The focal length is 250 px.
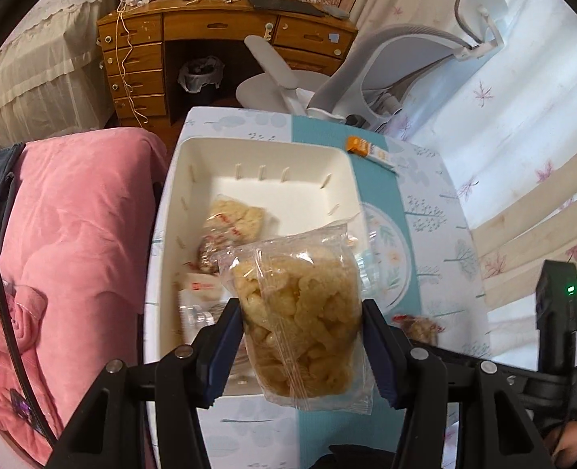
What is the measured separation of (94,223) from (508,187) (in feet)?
3.037

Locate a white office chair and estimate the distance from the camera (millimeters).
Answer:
[372, 60], 411 millimeters

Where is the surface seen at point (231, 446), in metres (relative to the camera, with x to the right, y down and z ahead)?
(-0.079, 0.279, 0.235)

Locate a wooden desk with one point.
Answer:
(203,40)

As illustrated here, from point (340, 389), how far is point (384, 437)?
1.029 ft

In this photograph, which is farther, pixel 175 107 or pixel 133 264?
pixel 175 107

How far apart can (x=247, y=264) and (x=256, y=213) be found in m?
0.241

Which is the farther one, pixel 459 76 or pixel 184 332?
pixel 459 76

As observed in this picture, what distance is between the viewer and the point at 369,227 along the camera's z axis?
1.389 ft

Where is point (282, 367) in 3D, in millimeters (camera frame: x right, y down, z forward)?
(-3, 66, 111)

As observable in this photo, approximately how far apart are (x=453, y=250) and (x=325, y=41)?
1000 millimetres

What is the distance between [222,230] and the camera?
1.072 feet

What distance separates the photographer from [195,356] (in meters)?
0.075

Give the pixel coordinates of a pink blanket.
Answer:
(69, 231)

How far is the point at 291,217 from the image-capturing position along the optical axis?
39.3cm

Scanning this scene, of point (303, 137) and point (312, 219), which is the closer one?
point (312, 219)

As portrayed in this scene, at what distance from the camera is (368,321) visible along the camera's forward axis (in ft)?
0.326

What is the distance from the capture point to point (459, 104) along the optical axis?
45.4cm

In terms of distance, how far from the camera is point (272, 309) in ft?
0.355

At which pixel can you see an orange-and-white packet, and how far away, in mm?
(371, 153), 481 mm

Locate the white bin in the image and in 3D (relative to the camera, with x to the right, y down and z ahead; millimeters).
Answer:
(259, 146), at (-43, -127, 343)

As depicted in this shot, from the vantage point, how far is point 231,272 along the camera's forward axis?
11.9cm
